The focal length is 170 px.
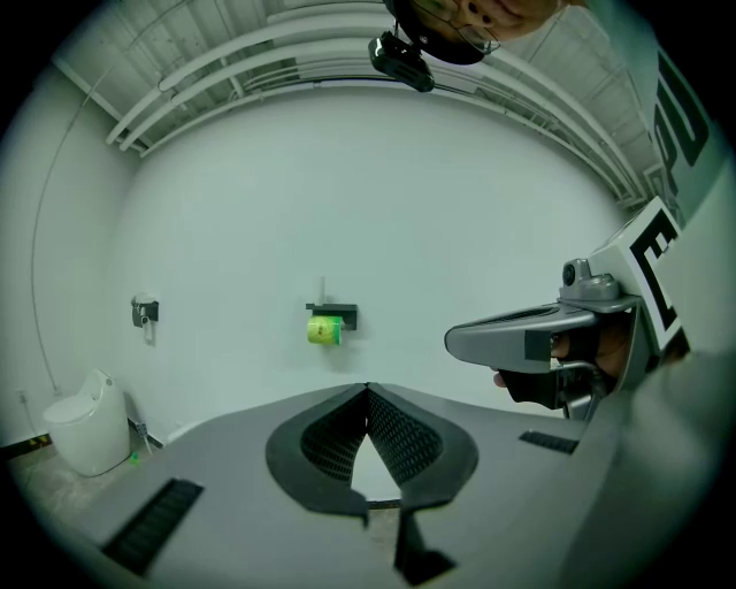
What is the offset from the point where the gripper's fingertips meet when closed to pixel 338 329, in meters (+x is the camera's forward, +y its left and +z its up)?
(0.432, 0.094, -0.054)

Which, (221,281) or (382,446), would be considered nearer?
(382,446)

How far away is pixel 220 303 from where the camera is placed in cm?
65.4

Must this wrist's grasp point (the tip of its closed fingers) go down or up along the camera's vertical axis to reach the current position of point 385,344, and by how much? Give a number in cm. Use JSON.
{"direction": "down", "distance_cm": 13.4}

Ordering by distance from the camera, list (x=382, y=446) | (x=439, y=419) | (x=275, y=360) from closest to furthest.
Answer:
(x=439, y=419) < (x=382, y=446) < (x=275, y=360)

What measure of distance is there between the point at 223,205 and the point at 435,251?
3.362 ft

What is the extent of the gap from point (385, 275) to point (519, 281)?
637mm

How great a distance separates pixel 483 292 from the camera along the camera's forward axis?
25.72 inches

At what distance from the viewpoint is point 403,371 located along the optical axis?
2.120 feet

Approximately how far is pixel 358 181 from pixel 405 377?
84.4 cm

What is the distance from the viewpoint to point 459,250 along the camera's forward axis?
659mm

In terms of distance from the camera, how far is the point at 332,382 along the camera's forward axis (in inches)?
25.44

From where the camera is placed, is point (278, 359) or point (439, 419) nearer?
point (439, 419)

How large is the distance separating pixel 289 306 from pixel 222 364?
18.10 inches

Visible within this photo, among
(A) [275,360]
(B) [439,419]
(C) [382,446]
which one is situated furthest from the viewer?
(A) [275,360]

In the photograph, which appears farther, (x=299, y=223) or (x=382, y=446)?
(x=299, y=223)

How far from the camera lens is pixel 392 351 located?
64.9 cm

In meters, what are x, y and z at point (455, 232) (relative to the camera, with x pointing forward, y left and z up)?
(0.662, -0.380, 0.265)

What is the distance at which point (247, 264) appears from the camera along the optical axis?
65.9 cm

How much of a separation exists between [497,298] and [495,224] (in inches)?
13.46

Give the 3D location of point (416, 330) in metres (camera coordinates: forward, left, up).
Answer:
(0.650, -0.197, -0.136)

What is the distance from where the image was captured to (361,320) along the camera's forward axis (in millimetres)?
653

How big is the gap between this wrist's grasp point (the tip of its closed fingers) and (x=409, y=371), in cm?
61.3

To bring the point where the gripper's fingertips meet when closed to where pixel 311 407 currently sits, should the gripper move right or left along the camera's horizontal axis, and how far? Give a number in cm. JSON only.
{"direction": "left", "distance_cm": 3.4}

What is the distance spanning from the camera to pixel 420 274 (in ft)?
2.154

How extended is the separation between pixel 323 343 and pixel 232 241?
63.0cm

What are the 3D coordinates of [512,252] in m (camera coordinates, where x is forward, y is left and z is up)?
(0.659, -0.683, 0.202)
